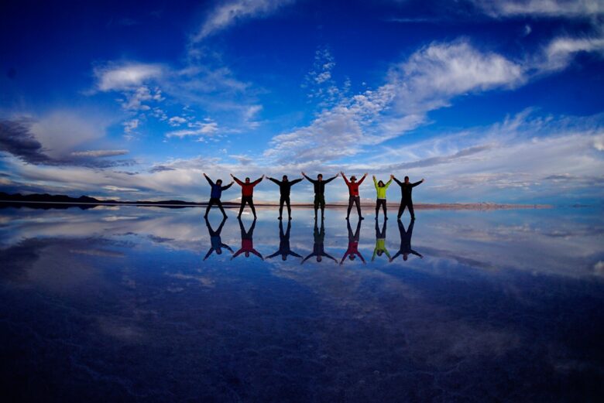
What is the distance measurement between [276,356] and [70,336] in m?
1.85

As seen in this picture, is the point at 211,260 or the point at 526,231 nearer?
the point at 211,260

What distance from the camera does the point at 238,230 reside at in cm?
1161

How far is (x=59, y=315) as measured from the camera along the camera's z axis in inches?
126

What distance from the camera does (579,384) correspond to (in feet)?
6.83

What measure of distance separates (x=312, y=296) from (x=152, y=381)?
7.08 feet

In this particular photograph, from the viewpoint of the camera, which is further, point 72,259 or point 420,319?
point 72,259

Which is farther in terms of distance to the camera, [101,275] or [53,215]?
[53,215]

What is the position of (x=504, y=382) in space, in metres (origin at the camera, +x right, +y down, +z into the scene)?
(1.37, 1.23, 2.12)

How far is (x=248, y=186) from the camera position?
1670cm

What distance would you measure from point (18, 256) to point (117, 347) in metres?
5.43

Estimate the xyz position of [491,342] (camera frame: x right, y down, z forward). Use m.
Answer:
(1.64, 1.22, 2.71)

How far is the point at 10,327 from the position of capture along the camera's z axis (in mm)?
2879

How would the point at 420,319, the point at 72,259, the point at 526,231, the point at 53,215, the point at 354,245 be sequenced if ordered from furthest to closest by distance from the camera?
the point at 53,215
the point at 526,231
the point at 354,245
the point at 72,259
the point at 420,319

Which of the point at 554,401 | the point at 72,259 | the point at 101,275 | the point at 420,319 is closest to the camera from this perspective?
the point at 554,401

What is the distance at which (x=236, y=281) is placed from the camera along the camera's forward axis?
15.2 feet

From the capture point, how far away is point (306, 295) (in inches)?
156

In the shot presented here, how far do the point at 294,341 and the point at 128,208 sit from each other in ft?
122

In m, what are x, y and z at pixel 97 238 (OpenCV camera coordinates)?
(-5.77, 1.05, 8.81)

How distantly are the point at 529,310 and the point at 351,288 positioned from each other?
2.01 m

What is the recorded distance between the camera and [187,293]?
13.1ft

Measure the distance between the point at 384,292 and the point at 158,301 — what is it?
280 centimetres

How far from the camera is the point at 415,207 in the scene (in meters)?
47.0
